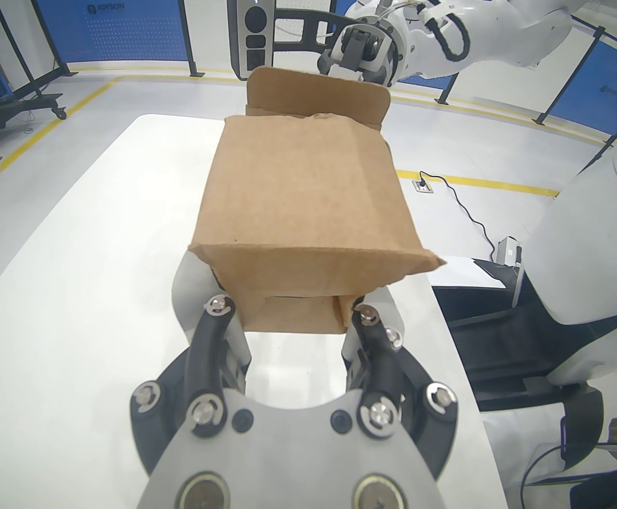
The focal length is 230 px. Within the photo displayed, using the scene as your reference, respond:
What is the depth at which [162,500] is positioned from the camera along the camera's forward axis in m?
0.04

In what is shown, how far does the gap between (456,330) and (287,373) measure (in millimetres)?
620

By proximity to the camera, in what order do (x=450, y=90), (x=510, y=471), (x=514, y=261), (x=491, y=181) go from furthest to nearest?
1. (x=450, y=90)
2. (x=491, y=181)
3. (x=514, y=261)
4. (x=510, y=471)

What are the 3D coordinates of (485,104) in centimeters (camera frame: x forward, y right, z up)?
(272.2, 241.7, 196.1)

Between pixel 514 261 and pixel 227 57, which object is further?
pixel 227 57

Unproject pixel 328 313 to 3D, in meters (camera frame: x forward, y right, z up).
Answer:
(0.116, 0.017, -0.027)

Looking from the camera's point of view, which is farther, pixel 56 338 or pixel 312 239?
pixel 56 338

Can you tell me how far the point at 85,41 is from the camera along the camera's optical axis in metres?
2.15

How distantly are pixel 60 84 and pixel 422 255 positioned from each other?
12.627 feet

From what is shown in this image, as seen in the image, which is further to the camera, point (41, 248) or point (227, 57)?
point (227, 57)

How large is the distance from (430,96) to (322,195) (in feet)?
12.07

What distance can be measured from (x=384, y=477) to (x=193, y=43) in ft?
11.15

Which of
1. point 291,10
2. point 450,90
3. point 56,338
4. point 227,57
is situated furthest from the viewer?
point 450,90

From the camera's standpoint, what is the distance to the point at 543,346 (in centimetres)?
50.2

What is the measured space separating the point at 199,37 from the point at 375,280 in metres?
3.31

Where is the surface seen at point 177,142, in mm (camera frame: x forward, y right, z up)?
(496, -258, 257)

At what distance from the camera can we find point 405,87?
2.64m

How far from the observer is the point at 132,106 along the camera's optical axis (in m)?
1.93

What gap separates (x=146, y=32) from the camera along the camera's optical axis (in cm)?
214.4

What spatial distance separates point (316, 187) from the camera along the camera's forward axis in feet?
0.26

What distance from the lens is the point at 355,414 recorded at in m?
0.06

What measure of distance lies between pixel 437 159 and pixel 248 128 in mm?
2252

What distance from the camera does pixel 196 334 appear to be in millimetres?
81
